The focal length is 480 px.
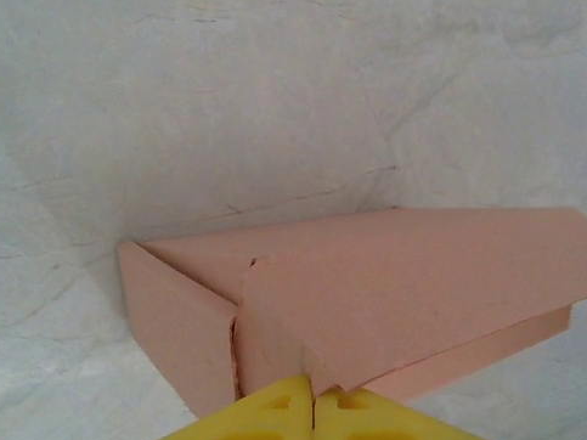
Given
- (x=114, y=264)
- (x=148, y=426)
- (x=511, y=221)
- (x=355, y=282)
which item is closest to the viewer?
(x=355, y=282)

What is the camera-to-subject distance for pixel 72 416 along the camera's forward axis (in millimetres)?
193

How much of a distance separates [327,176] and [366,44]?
0.224 ft

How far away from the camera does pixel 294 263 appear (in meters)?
0.109

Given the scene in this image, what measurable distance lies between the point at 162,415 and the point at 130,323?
50 millimetres

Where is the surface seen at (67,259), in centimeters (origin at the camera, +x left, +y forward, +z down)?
(8.5, 18.1, 1.5)

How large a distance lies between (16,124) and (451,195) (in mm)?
233

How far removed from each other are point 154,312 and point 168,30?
10.6 cm

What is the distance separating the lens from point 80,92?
0.172 metres

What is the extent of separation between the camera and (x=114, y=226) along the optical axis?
0.188m

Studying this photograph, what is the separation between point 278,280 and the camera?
103 millimetres

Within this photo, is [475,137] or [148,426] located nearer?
[148,426]

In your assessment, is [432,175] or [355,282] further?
[432,175]

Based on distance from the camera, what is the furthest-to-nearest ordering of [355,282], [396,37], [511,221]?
[396,37], [511,221], [355,282]

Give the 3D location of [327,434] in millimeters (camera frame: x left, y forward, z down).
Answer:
(-5, 67, 31)

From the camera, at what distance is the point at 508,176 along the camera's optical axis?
32.3 centimetres

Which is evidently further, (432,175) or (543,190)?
(543,190)

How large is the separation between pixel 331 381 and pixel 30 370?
148mm

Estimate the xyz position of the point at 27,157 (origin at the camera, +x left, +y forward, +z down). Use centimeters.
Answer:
(9.2, 16.7, -2.2)

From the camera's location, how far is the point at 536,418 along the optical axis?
42.3 cm

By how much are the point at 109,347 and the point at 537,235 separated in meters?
0.168

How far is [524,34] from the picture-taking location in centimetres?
30.2

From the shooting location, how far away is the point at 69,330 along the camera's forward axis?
0.186 metres
